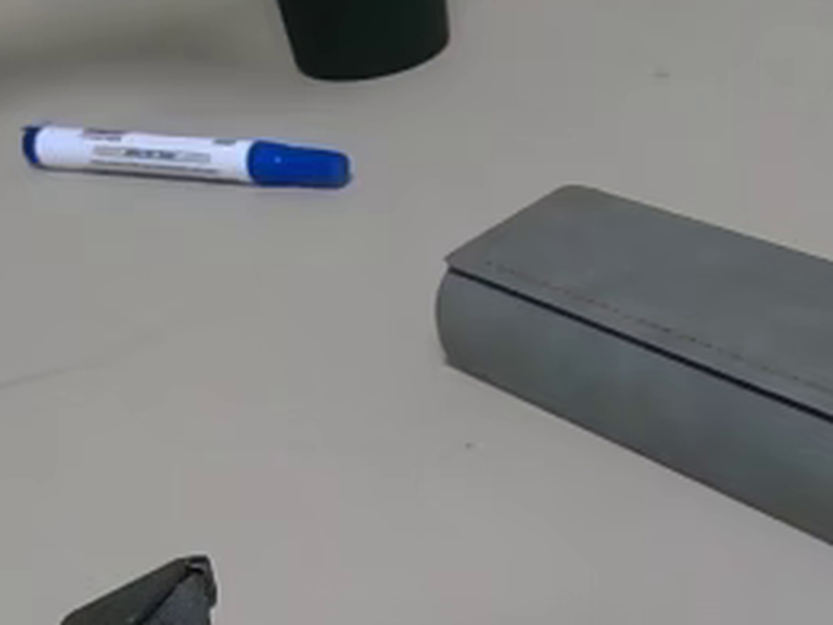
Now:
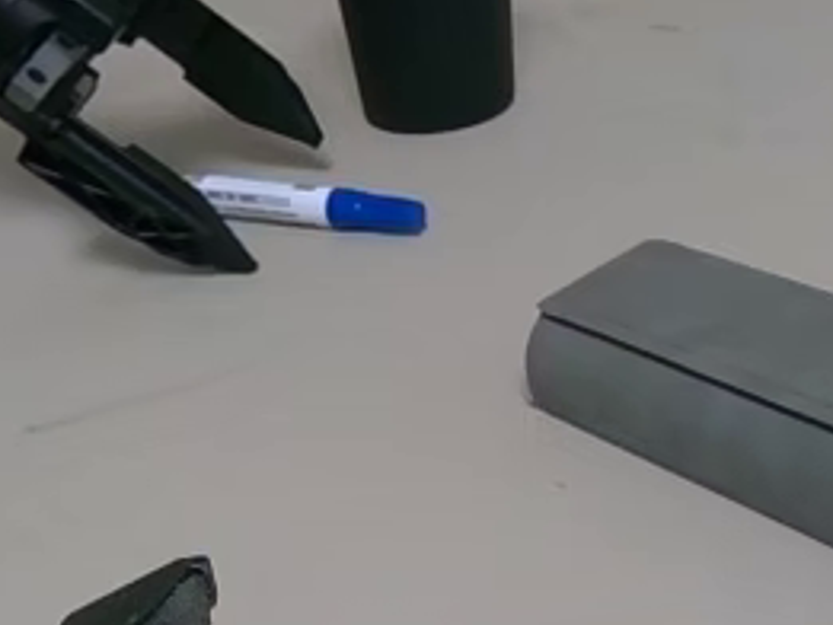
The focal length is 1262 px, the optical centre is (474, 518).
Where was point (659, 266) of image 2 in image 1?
[572, 213]
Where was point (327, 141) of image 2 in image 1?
[254, 93]
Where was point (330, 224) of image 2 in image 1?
[251, 180]
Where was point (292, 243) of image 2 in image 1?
[211, 201]
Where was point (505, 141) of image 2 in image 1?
[437, 87]
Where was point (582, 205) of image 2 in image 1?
[512, 151]
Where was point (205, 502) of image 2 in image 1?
[108, 478]
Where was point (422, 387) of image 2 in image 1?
[336, 349]
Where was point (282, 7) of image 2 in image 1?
out of view
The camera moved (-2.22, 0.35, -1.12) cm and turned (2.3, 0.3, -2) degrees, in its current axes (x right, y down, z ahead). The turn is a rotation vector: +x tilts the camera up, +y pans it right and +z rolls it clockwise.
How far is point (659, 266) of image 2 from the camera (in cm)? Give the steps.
In image 1: (572, 213)
Lens distortion: small
Corrected for the turn = (572, 213) rotated by (-2.3, -0.3, 2) degrees = (574, 270)
Disparity in x = 574 - 659 = -85 px
Pixels from centre = 574 - 474 = 100 px
Depth = (focal length * move right - pixels from centre * move ahead) / disparity = (1262 * (-2.22) - 100 * (-1.12)) / (-85) = (-2801.64 - (-112)) / (-85) = -2689.64 / (-85) = 31.6 cm
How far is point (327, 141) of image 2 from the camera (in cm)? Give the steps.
In image 1: (254, 93)
Lens distortion: small
Corrected for the turn = (254, 93) rotated by (-2.3, -0.3, 2) degrees = (264, 141)
Disparity in x = 264 - 327 = -63 px
Pixels from centre = 264 - 474 = -210 px
Depth = (focal length * move right - pixels from centre * move ahead) / disparity = (1262 * (-2.22) - (-210) * (-1.12)) / (-63) = (-2801.64 - 235.2) / (-63) = -3036.84 / (-63) = 48.2 cm
